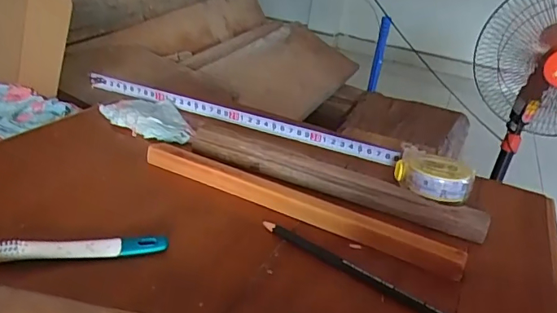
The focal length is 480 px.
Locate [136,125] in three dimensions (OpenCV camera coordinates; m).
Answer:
(-0.151, -0.033, 0.507)

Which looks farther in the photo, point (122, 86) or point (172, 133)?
point (122, 86)

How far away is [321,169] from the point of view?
0.44 m

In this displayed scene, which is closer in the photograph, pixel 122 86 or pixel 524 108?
pixel 122 86

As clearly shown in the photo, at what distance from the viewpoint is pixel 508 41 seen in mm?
1212

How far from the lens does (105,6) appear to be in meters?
1.22

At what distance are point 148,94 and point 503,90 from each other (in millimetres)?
1098

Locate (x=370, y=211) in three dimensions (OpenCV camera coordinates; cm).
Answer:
(8.4, 5.0, 43.0)

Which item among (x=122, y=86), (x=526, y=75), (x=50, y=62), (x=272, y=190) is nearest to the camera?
(x=272, y=190)

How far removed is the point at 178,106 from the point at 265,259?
0.952 ft

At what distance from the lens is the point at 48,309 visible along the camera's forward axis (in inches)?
9.91

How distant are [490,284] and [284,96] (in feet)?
3.69

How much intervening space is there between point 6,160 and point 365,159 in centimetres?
35.0

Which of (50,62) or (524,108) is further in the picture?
(524,108)

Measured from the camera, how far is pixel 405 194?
0.42m

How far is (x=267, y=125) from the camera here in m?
0.54

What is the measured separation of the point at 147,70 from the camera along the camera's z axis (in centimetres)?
106.5

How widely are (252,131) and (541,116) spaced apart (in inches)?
39.02

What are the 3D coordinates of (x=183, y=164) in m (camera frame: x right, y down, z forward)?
(-0.087, 0.007, 0.436)

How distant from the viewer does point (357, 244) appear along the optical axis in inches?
14.96

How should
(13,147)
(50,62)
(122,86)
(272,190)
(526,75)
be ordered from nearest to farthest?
(272,190)
(13,147)
(122,86)
(50,62)
(526,75)

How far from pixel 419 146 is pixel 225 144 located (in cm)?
73.9

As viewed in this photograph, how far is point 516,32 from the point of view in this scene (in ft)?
3.92
